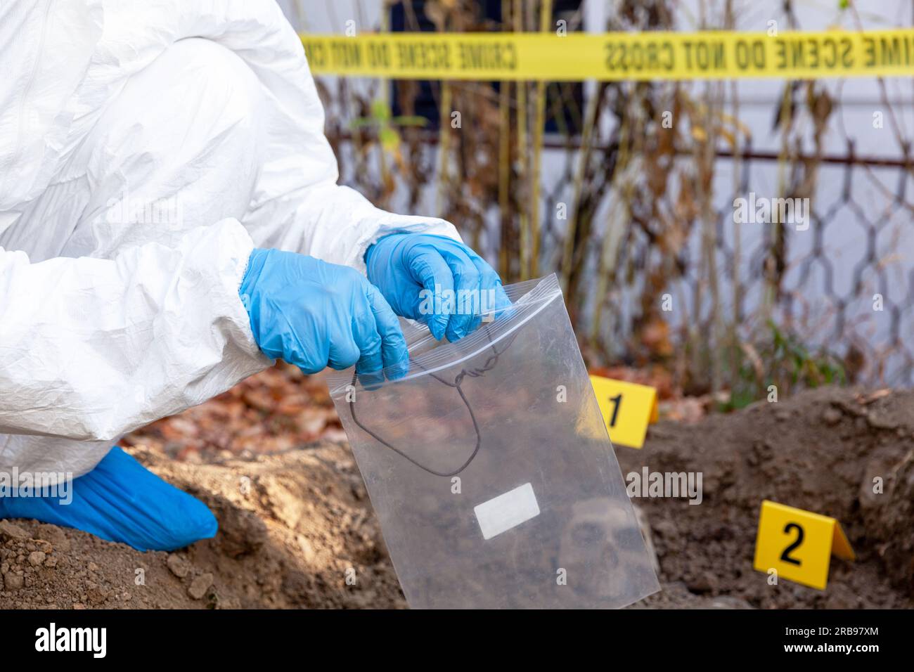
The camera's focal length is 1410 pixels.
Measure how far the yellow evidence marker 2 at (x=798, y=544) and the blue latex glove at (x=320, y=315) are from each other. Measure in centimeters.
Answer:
Approx. 63.4 cm
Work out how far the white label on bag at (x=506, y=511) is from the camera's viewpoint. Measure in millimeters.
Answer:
Approx. 1255 mm
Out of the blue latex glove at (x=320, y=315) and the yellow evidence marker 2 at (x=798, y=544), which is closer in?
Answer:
The blue latex glove
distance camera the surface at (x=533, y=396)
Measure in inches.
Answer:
Approx. 49.1 in
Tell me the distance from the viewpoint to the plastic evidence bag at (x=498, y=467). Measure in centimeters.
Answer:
Approx. 125.1 cm
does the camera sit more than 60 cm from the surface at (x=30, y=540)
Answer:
Yep
